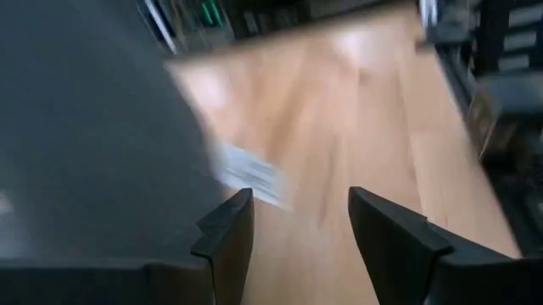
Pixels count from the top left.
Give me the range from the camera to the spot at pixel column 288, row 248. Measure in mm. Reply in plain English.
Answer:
The range from the camera to the spot at pixel column 288, row 248 is 194 millimeters.
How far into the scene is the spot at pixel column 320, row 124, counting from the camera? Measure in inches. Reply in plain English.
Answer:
Relative to the camera, the spot at pixel column 320, row 124 sits at a depth of 11.7 inches.
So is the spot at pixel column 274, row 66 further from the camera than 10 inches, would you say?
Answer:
yes
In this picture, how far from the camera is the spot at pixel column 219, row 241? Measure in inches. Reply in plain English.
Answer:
The spot at pixel column 219, row 241 sits 2.6 inches from the camera.
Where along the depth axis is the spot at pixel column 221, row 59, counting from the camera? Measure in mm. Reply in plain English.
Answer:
The camera sees the spot at pixel column 221, row 59 at a depth of 581 millimeters.
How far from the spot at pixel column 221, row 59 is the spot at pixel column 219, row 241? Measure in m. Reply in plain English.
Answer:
The spot at pixel column 221, row 59 lies at a distance from the spot at pixel column 219, row 241 of about 0.570 meters.
